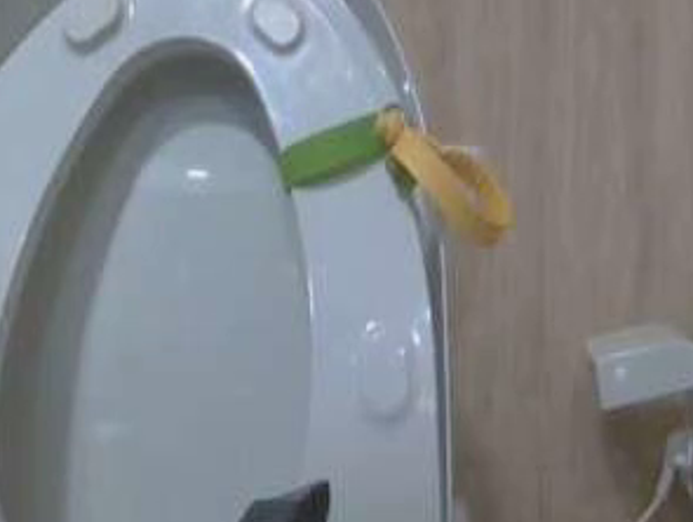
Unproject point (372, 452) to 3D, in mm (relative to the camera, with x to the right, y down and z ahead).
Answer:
(17, 88, 471)

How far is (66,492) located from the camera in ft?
1.834

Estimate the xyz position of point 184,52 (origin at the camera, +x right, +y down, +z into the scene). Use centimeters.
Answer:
(-11.4, -11.3, 58.6)

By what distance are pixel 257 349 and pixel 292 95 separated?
140 mm

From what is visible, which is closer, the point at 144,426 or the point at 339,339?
the point at 339,339

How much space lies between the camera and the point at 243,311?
22.82 inches

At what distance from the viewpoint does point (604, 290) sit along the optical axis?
2.709 ft

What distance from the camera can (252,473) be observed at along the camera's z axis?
0.567m

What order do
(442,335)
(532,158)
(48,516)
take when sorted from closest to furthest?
1. (442,335)
2. (48,516)
3. (532,158)

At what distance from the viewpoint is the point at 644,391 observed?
2.258 ft

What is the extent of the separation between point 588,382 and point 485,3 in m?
0.341

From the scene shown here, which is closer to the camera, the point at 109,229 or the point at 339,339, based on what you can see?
the point at 339,339

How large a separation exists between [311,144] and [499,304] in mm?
373

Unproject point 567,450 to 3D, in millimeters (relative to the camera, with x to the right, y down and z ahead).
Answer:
(246, 158, 822)

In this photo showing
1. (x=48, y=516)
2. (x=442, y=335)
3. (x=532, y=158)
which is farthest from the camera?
(x=532, y=158)

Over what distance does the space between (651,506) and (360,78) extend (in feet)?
1.626

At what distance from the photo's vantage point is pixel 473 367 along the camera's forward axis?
32.92 inches

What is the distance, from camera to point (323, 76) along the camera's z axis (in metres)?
0.551

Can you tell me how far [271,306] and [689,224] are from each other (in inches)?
20.00

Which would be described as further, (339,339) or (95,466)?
(95,466)

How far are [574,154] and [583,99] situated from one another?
0.048m

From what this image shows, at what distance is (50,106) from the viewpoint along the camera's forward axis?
57.3cm

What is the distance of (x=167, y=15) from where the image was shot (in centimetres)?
58.5
